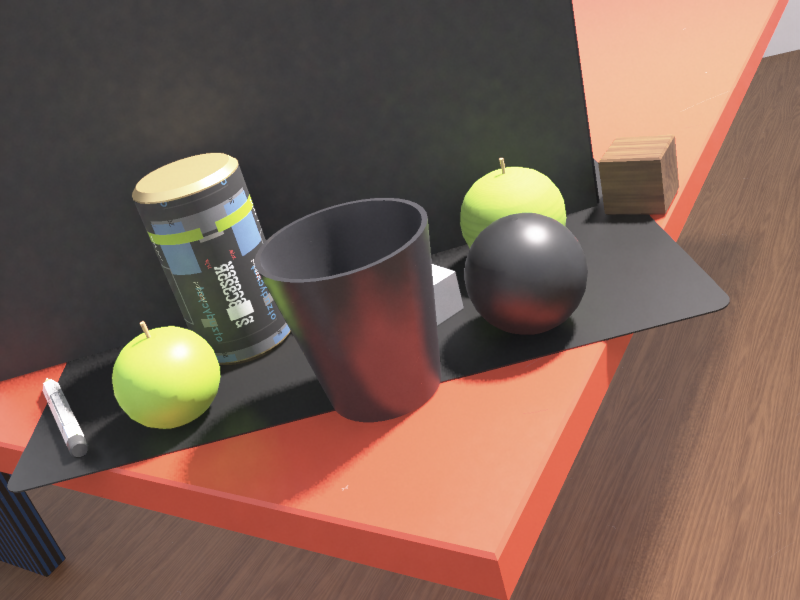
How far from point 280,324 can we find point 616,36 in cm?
66.5

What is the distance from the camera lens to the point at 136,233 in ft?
1.828

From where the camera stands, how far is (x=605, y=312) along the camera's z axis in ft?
1.570

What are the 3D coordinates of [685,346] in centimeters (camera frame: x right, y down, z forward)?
(63.1, 10.3, 182.5)

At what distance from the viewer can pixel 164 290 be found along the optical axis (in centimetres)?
57.9

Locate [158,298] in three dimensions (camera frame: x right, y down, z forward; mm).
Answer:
(-170, -1, 581)

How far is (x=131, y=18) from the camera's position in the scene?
1.631 ft

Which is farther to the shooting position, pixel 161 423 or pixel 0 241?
pixel 0 241

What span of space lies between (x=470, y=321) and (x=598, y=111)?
1.199 ft

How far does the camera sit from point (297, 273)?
0.456 meters

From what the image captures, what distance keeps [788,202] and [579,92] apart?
196.2 cm

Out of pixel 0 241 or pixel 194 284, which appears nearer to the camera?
pixel 194 284

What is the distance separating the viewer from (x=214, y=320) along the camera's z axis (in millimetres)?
509

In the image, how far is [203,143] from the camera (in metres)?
0.537

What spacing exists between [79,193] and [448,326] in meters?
0.256

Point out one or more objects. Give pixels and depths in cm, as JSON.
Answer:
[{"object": "cup", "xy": [362, 309], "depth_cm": 39.5}, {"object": "ball", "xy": [526, 273], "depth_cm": 43.5}]

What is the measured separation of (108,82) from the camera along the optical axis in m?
0.511

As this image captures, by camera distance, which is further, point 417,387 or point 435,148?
point 435,148
